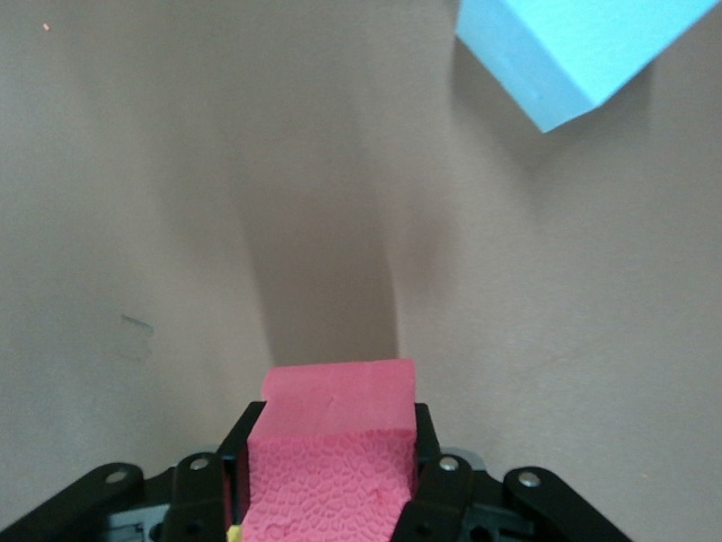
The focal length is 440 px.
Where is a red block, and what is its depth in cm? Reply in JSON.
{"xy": [336, 453], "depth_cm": 12.9}
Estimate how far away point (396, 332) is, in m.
0.22
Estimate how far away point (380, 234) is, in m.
0.21
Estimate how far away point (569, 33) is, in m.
0.13
